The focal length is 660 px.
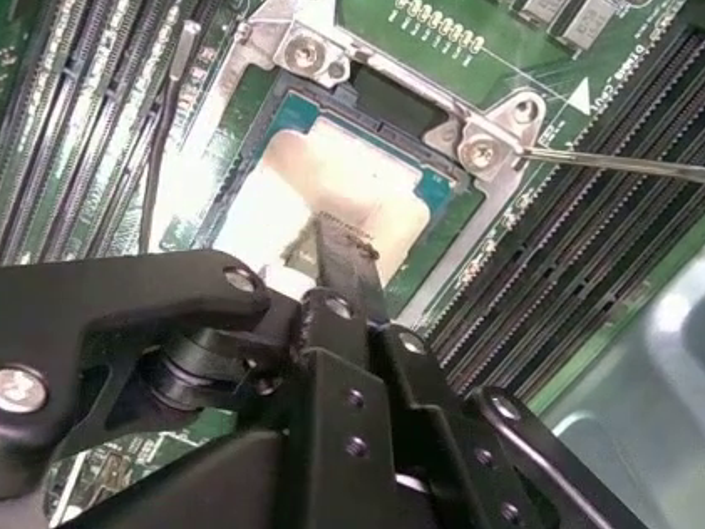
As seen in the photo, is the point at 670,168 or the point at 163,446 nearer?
the point at 670,168

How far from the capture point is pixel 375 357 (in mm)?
126

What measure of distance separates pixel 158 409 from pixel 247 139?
75 mm

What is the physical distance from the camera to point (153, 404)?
103mm

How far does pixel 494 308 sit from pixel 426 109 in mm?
58

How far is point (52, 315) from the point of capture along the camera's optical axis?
3.05 inches

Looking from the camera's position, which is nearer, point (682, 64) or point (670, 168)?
point (670, 168)

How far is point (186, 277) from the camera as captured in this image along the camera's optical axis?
4.04 inches

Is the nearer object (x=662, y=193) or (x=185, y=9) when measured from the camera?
(x=185, y=9)

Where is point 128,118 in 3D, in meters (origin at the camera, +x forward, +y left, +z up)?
(0.152, 0.052, 0.034)

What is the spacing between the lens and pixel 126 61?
14.6 centimetres

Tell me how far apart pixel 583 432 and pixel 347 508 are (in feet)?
0.456

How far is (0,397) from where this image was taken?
62 millimetres

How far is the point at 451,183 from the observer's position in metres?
0.162

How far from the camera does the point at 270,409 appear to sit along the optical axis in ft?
0.327

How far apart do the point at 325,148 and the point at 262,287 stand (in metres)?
0.049

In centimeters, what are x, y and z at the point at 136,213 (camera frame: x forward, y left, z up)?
(16.3, 5.4, 1.3)

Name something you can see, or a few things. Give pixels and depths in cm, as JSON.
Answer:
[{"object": "pale cpu", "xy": [332, 179], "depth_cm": 15.7}]
